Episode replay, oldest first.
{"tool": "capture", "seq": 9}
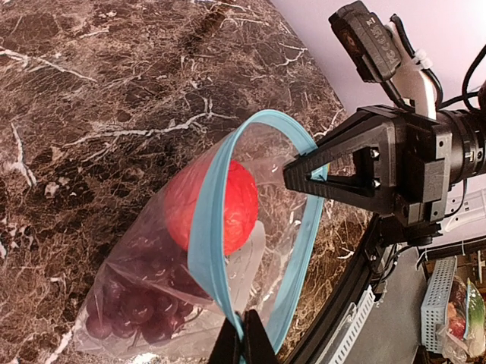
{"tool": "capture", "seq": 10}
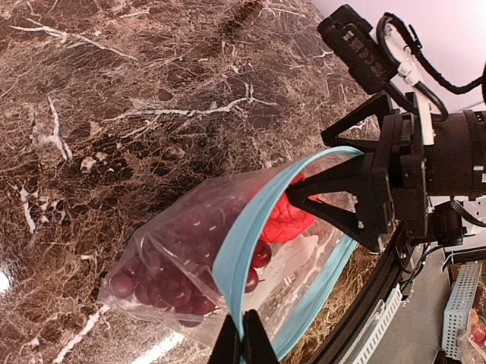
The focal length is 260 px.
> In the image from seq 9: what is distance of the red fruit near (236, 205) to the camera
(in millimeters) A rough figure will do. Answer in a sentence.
The depth of the red fruit near (236, 205) is 150 millimeters.
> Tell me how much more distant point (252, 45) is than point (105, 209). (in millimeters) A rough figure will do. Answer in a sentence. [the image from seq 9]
The distance from the camera to point (252, 45) minus the distance to point (105, 209) comes out to 212 millimeters.
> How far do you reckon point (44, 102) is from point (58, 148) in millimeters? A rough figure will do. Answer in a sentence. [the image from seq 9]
The actual distance between point (44, 102) and point (58, 148) is close to 56 millimeters.
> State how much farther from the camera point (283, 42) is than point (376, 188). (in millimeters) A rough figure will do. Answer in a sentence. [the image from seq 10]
From the viewpoint, point (283, 42) is farther than point (376, 188) by approximately 284 millimeters.
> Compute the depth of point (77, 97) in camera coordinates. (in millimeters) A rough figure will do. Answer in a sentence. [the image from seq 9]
From where the picture was taken, point (77, 97) is about 235 millimeters away.
